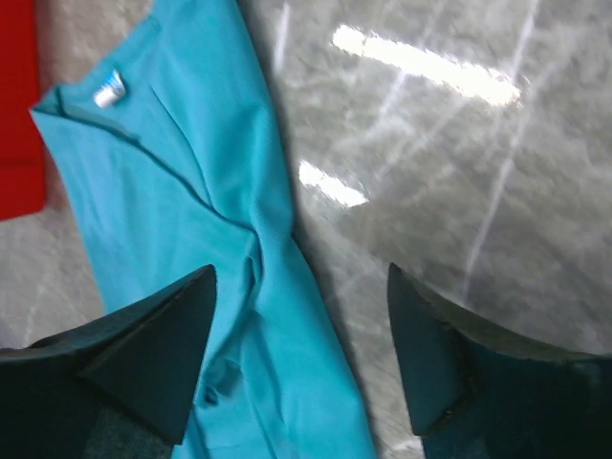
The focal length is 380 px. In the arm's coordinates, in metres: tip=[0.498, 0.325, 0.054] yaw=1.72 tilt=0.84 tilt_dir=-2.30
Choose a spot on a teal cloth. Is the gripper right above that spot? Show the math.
Teal cloth: at (173, 171)
Where the gripper would land: (345, 251)
Gap right in the picture ≈ -0.111 m
Gap up in the picture ≈ 0.032 m
Picture right, in the arm's axes = (cos(yaw), sin(yaw)) = (cos(1.72), sin(1.72)) = (-0.149, 0.989)
Picture up, in the arm's axes = (-sin(yaw), cos(yaw)) = (-0.989, -0.149)
Move = gap right · picture right + gap up · picture up = -0.111 · (-0.149, 0.989) + 0.032 · (-0.989, -0.149) = (-0.015, -0.115) m
Goal = tip + move = (0.498, 0.325) + (-0.015, -0.115) = (0.483, 0.210) m
Length of the move = √((-0.015)² + (-0.115)²) = 0.116 m
Lined up (within 0.02 m)? 0.116 ≥ 0.02, so no
